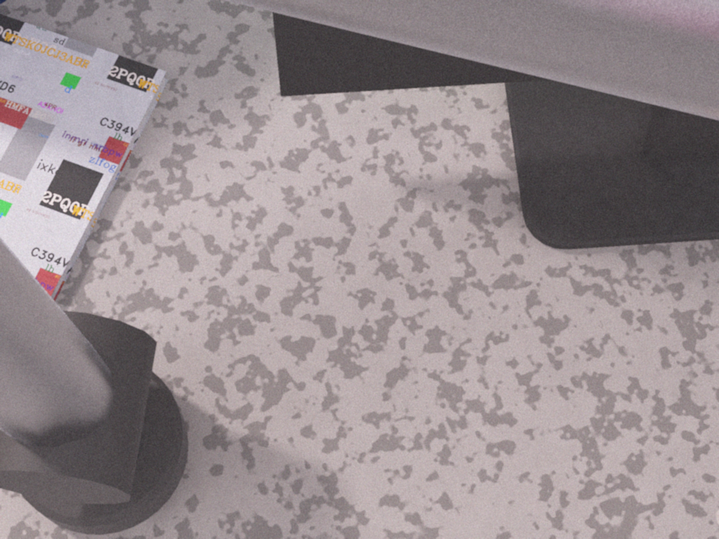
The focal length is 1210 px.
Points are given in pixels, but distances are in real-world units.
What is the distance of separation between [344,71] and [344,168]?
102 mm

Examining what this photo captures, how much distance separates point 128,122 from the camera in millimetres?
790

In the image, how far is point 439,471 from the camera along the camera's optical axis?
0.718 meters

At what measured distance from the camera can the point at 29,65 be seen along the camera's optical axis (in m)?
0.805

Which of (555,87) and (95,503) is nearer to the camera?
(95,503)

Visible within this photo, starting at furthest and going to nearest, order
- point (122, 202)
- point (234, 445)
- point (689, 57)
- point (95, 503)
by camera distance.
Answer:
point (122, 202), point (234, 445), point (95, 503), point (689, 57)

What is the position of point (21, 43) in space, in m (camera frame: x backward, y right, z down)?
(-0.811, -0.227, -0.152)

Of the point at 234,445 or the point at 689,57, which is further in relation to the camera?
the point at 234,445

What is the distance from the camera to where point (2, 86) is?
2.621ft

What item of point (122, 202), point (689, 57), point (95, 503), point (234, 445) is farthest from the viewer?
point (122, 202)

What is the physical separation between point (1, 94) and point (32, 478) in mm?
303

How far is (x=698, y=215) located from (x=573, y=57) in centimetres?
59.4

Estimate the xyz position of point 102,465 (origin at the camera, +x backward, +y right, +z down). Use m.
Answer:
(-0.597, -0.127, 0.097)

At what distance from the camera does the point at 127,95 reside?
797 millimetres

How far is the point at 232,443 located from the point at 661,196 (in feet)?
1.031

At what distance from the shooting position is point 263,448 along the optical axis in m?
0.722

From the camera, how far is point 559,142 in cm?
78.9

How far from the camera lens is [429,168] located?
79.3cm

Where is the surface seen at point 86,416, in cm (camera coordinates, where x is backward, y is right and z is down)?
(-58.0, -13.1, 7.1)

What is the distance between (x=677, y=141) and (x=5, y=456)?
445 millimetres

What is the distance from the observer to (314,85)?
715 millimetres

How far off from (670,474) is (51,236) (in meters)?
0.407

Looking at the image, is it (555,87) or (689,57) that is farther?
(555,87)
